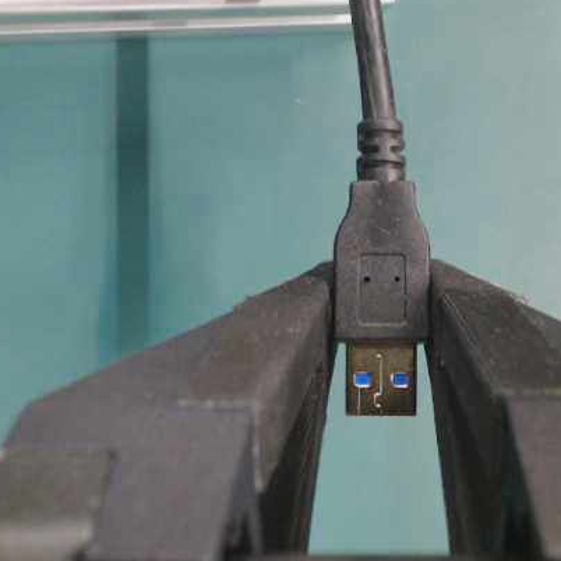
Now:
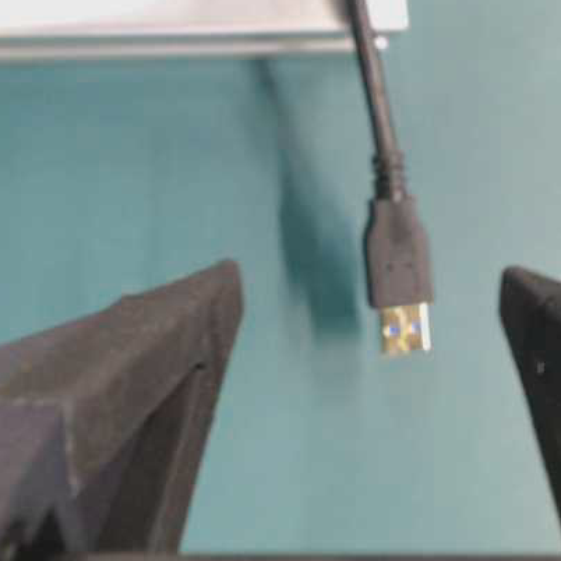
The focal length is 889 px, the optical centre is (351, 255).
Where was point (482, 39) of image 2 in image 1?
[490, 3]
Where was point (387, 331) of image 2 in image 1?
moved
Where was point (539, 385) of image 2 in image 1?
on the gripper
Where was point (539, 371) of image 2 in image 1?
on the gripper
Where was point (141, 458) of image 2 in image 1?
on the gripper
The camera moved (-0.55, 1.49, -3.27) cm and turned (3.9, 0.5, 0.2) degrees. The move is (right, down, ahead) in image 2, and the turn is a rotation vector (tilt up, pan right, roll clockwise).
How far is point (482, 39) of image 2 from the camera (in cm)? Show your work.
Same point in image 1: (490, 3)
Lens distortion: small
Without the rotation = (490, 3) rotated by (-3.9, -0.5, -0.2) degrees = (479, 67)
Disparity in y = 67 − 39 = 28 px
Pixels from centre = 67 − 255 = -188 px
Depth = (focal length × move down − pixels from centre × move ahead) / disparity = (889 × 1.49 − (-188) × (-3.27)) / 28 = (1324.61 − 614.76) / 28 = 709.85 / 28 = 25.4 cm
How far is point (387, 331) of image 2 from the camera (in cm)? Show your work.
Same point in image 1: it moved, so can't triangulate
Estimated depth ≈ 23.0 cm
